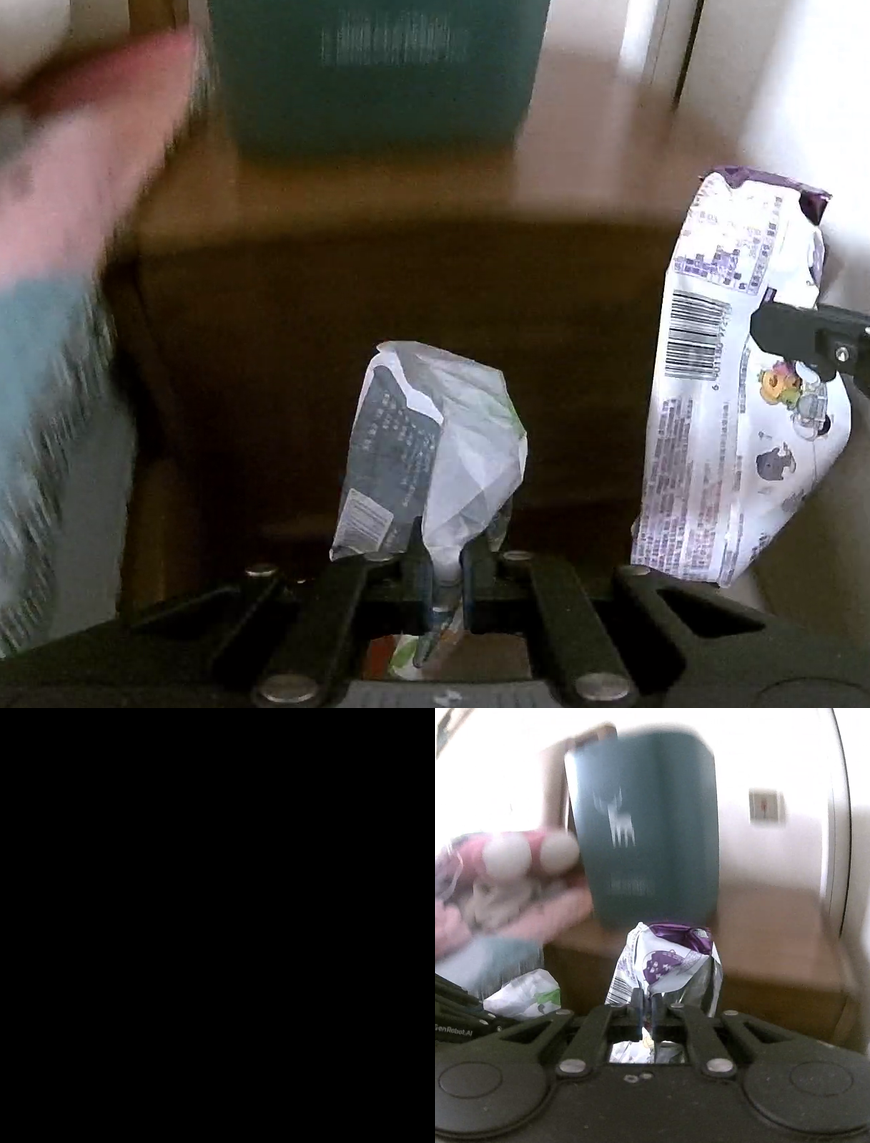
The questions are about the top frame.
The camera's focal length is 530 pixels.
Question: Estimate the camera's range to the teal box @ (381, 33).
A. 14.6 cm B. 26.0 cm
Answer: B

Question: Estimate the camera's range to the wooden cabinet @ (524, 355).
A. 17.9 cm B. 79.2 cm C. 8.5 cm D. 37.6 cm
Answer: D

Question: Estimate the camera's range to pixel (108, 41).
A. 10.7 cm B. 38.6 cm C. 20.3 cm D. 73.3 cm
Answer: B

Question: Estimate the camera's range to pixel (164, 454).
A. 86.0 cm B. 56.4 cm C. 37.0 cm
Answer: C

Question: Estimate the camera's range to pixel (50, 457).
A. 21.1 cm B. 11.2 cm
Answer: A

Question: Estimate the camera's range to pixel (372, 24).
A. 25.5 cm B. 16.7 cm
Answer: A

